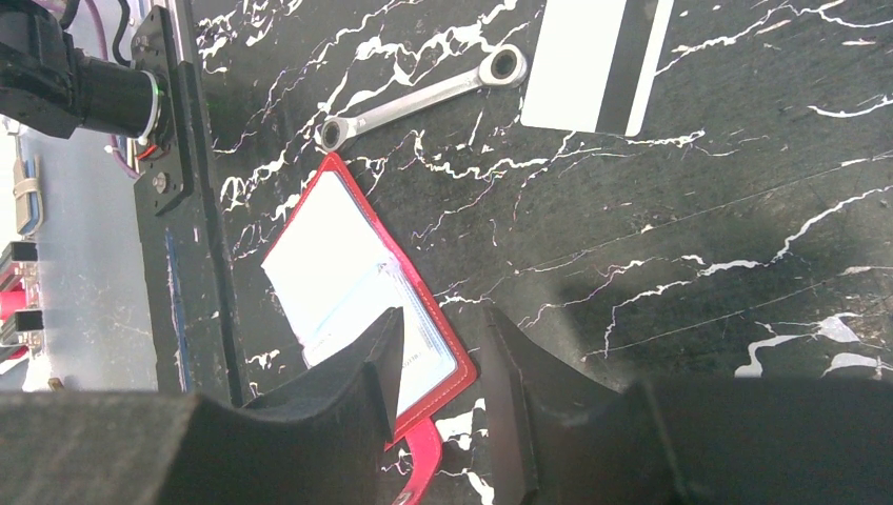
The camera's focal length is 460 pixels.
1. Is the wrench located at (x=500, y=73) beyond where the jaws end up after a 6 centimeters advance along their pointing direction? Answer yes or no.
Yes.
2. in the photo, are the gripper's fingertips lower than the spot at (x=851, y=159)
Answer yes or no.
Yes.
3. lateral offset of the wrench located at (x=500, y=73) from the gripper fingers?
Probably 0.028 meters to the right.
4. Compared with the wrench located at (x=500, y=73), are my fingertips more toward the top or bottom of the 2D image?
The fingertips are nearer the bottom of the 2D image than the wrench located at (x=500, y=73).
